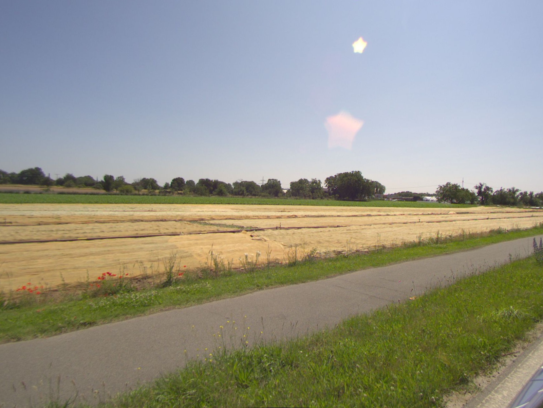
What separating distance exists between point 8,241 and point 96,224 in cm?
838

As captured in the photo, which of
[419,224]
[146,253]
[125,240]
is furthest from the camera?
[419,224]

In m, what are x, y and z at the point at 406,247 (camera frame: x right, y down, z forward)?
(5.39, 1.68, 13.33)

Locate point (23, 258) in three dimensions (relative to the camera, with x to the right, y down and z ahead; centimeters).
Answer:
(-770, 163, 1075)

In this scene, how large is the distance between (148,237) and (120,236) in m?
1.37

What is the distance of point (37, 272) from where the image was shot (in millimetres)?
9039

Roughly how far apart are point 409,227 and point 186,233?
1615cm

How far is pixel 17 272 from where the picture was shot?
8.86 meters

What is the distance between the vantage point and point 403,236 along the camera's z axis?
18.5m

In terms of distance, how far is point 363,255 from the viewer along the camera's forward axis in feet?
36.8

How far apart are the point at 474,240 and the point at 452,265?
23.4ft

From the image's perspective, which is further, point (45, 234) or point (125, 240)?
point (45, 234)

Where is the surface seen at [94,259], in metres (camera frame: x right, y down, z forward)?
(-5.28, 1.61, 10.28)

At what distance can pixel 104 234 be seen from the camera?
16652 mm

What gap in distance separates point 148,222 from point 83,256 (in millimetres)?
13653

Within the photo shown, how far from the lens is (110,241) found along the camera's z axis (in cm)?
1452

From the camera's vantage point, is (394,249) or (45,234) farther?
(45,234)

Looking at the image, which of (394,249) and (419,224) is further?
(419,224)

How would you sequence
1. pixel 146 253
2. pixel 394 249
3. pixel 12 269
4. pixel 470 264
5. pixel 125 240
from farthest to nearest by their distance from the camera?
pixel 125 240, pixel 394 249, pixel 146 253, pixel 470 264, pixel 12 269

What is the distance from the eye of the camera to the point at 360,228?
22.3m

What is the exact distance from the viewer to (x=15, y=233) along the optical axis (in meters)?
16.7

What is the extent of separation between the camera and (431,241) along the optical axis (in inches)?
586

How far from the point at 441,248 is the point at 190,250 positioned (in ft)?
31.6
